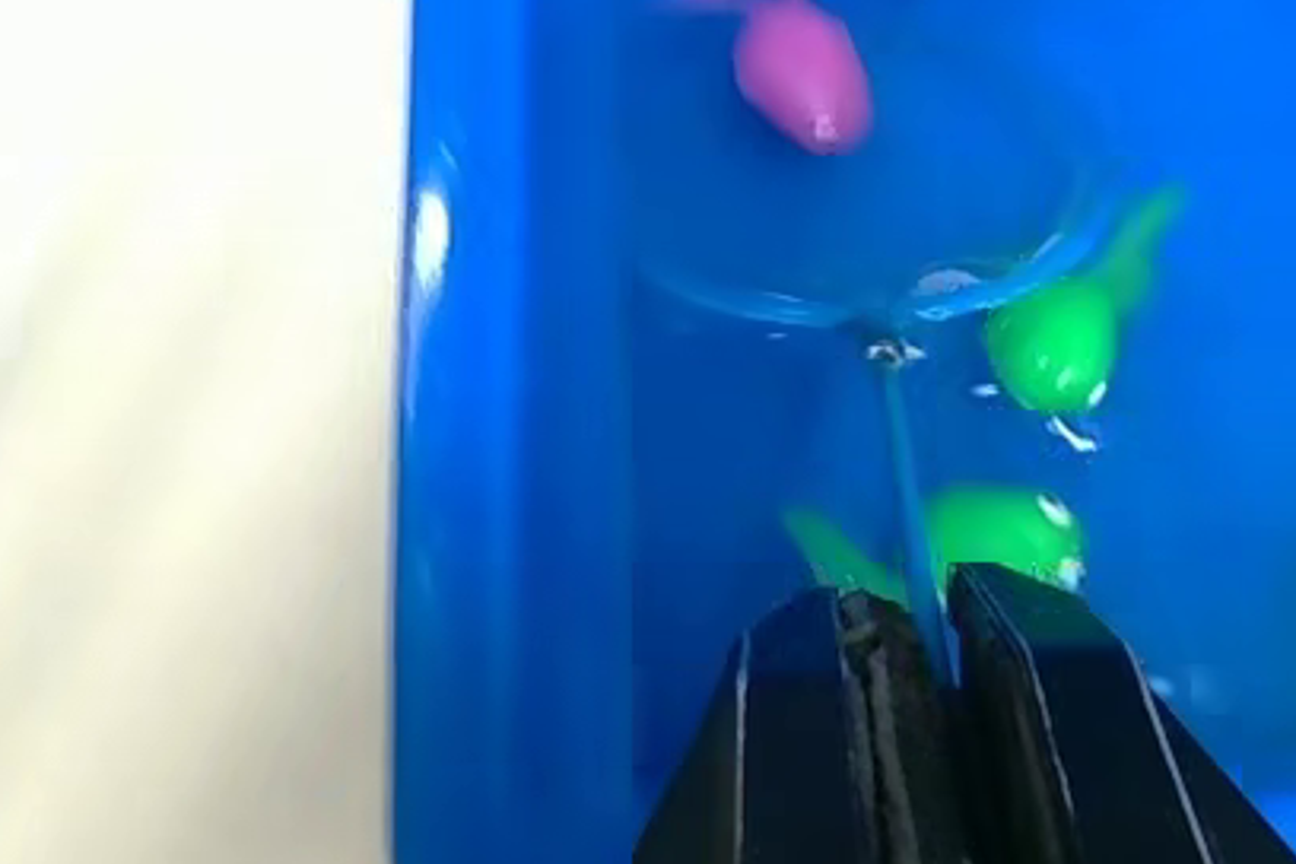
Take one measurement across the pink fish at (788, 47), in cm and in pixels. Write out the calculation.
True size ≈ 1.7 cm
Endpoints: (742, 94), (825, 11)
Size in the image = √((825 - 742)² + (94 - 11)²) = 117 px
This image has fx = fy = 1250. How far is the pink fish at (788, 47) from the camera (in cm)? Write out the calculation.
Depth = focal length · true size / size in the image = 1250 · 1.7 / 117 = 18.2 cm
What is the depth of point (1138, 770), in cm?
6.7
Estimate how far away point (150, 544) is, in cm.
18.2
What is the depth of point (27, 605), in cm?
17.8
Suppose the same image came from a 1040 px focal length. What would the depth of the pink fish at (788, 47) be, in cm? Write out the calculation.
Depth = focal length · true size / size in the image = 1040 · 1.7 / 117 = 15.1 cm
